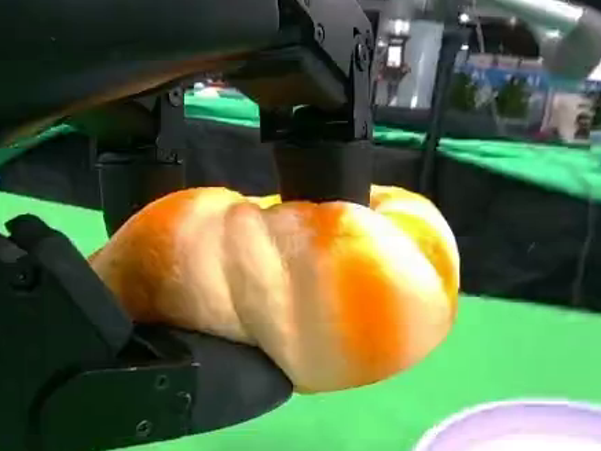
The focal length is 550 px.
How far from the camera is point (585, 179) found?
2.543 ft

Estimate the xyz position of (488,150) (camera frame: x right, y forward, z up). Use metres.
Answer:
(0.297, 0.856, 0.119)

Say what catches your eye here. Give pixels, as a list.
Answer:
- roll [294, 283]

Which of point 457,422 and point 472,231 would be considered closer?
point 457,422

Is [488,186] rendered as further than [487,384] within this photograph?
Yes

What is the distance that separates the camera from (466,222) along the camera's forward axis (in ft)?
2.630

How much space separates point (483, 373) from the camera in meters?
0.344

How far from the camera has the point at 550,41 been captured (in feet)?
4.515

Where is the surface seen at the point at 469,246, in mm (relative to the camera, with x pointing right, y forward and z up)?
(248, 805, -31)

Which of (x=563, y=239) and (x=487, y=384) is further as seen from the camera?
(x=563, y=239)

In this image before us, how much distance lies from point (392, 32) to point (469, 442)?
1351 millimetres

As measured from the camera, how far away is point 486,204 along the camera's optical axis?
793mm

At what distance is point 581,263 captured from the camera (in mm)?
781

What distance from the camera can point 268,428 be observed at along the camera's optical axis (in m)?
0.266

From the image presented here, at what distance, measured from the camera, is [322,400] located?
0.965 ft

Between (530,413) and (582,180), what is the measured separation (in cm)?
61.1

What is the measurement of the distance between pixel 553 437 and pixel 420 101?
1412mm

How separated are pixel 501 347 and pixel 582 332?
8.4 cm
